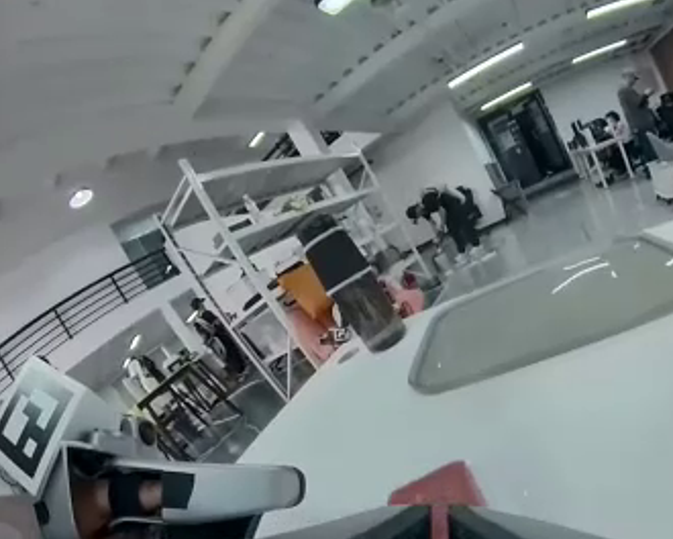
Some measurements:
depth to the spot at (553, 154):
5.2 m
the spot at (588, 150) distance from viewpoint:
4.1 m
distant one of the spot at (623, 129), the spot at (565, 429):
the spot at (623, 129)
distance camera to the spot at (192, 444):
3.4 m
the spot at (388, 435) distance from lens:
0.3 m
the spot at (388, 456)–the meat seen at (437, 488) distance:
0.1 m
